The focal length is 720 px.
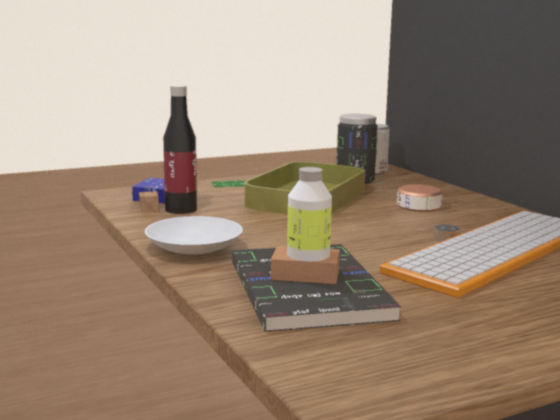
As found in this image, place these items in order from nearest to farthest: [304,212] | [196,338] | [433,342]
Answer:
1. [433,342]
2. [304,212]
3. [196,338]

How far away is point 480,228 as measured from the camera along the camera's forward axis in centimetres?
120.8

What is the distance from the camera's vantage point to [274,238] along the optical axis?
1.193m

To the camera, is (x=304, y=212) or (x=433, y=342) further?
(x=304, y=212)

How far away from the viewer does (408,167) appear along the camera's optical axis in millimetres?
1733

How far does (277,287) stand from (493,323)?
0.273m

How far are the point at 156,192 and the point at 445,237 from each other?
53.7cm

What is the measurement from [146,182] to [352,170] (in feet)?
1.423

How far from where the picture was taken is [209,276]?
3.349 feet

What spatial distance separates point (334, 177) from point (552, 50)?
50.6cm

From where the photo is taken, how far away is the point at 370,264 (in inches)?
42.44

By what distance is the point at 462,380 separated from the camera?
0.741 m

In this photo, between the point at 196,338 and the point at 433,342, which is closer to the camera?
the point at 433,342

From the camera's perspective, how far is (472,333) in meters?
0.850

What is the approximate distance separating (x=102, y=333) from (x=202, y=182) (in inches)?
55.75

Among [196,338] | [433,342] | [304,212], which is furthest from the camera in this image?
[196,338]

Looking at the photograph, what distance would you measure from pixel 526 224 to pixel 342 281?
44.5 centimetres

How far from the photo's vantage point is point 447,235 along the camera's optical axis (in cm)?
118.0

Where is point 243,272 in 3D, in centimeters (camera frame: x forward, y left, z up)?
(98.4, 4.9, -8.6)

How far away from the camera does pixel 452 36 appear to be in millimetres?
1546

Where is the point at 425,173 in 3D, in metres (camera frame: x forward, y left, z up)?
(1.678, -0.339, 0.084)

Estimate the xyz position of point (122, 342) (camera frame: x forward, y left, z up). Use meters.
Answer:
(2.710, 0.593, -0.499)
